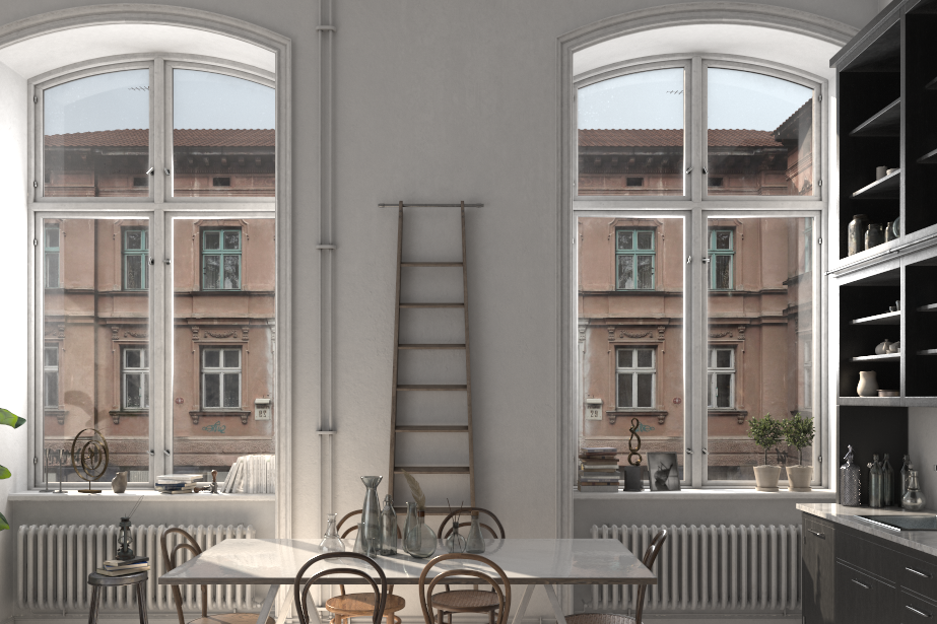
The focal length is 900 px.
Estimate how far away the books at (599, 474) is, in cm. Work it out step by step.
Opposite edges: (578, 474), (620, 474)
Physical span ≈ 27.8 cm
Span in the image = 620 − 578 = 42 px
Depth = focal length × physical span / span in the image = 900 × 27.8 / 42 = 595.7 cm
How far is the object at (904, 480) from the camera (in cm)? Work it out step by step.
Opposite edges: (904, 455), (901, 504)
Physical span ≈ 28.0 cm
Span in the image = √((904 − 901)² + (504 − 455)²) = 49 px
Depth = focal length × physical span / span in the image = 900 × 28.0 / 49 = 514.3 cm
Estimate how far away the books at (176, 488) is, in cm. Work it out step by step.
Opposite edges: (154, 488), (193, 488)
Physical span ≈ 26.1 cm
Span in the image = 193 − 154 = 39 px
Depth = focal length × physical span / span in the image = 900 × 26.1 / 39 = 602.3 cm
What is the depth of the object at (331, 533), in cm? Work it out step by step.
Opposite edges: (331, 513), (331, 552)
Physical span ≈ 19.4 cm
Span in the image = 552 − 513 = 39 px
Depth = focal length × physical span / span in the image = 900 × 19.4 / 39 = 447.7 cm
